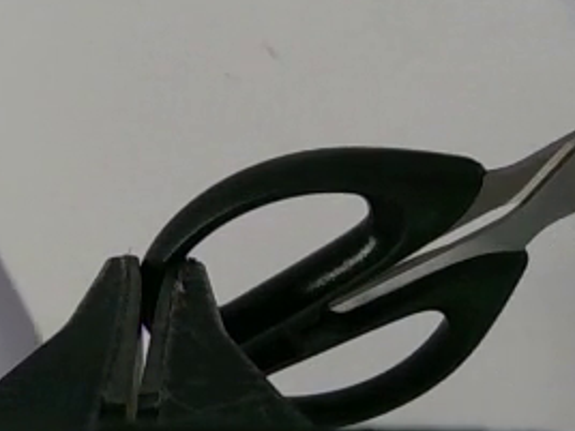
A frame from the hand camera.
Q1. How far from the camera would you say the spot at pixel (168, 73) is, in m? Leave out the unit.
A1. 0.453

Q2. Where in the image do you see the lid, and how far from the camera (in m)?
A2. No lid in this image

Q3. Point to the black-handled scissors, then give the depth in m.
A3. (346, 273), 0.151 m

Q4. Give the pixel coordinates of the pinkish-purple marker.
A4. Not in frame

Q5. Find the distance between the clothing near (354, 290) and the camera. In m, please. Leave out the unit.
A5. No clothing in this image

